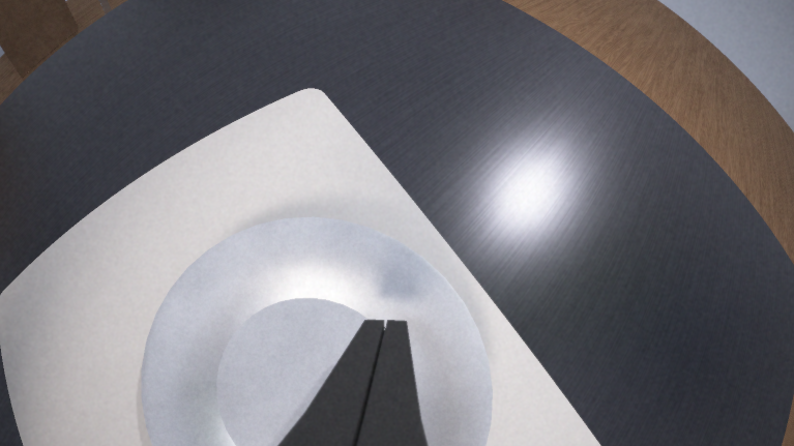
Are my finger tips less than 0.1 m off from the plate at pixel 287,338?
Yes.
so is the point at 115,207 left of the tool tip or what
Yes.
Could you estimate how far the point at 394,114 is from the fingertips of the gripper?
12.9 cm.
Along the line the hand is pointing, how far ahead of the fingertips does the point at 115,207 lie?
3.3 cm.
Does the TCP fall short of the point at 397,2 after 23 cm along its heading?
No.
